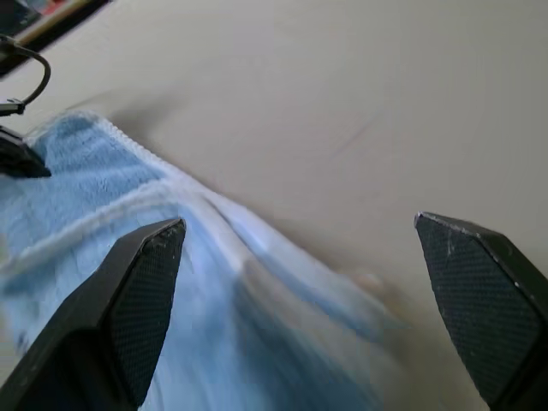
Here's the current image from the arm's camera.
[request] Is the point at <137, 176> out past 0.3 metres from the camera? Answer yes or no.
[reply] no
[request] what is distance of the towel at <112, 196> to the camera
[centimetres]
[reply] 19.3 centimetres
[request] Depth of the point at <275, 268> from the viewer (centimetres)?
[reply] 12.7 centimetres
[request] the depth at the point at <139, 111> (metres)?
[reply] 0.290 metres
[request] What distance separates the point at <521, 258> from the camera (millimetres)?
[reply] 68 millimetres
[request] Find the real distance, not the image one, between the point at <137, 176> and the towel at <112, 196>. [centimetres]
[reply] 1.8 centimetres
